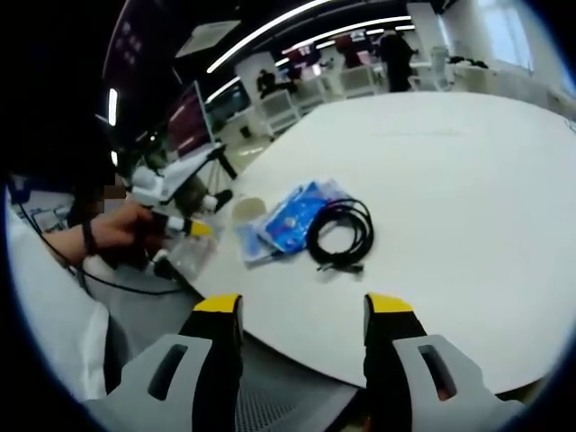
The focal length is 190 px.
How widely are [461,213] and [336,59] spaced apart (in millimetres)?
3859

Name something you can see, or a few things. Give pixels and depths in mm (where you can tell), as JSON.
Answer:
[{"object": "coiled cable", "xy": [342, 232]}, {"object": "cup", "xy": [247, 209], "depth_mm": 390}, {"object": "blue pack", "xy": [288, 216], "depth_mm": 332}, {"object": "table", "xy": [450, 152], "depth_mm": 315}]

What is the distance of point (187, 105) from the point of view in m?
0.519

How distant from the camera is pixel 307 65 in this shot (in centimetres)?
288.8

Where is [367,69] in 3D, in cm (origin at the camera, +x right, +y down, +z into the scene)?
(89.2, -177.7, 180.5)

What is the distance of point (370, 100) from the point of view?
834mm

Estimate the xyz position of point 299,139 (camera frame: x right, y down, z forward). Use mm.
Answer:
(10, -278, 717)

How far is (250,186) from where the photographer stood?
56.7 centimetres

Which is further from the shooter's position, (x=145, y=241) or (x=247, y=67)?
(x=247, y=67)

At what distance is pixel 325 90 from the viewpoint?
2.853 m

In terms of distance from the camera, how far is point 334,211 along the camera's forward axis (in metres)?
0.309

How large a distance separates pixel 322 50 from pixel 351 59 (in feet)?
4.509

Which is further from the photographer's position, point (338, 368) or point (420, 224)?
point (420, 224)

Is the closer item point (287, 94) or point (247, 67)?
point (287, 94)

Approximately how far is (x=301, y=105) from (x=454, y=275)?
312.8 centimetres

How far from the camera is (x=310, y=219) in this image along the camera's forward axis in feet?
1.073

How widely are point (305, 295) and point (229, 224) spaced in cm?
28.8

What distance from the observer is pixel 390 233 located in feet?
0.836
